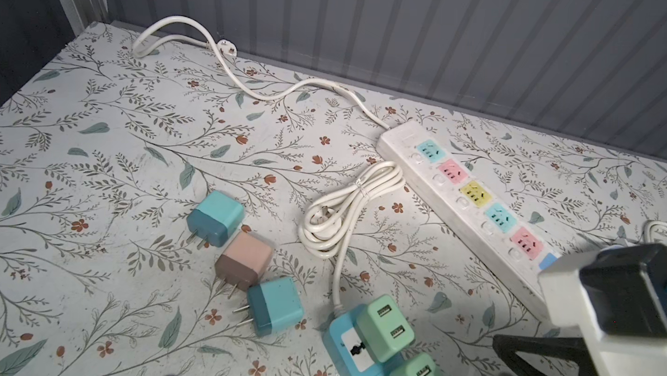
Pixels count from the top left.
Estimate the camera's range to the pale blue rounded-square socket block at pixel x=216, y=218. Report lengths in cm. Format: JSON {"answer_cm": 32.6}
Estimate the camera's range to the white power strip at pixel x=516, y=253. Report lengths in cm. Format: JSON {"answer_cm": 37.8}
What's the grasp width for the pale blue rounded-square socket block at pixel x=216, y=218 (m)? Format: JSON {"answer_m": 0.046}
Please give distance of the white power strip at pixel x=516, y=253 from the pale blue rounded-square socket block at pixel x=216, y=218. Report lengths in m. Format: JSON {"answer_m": 0.348}
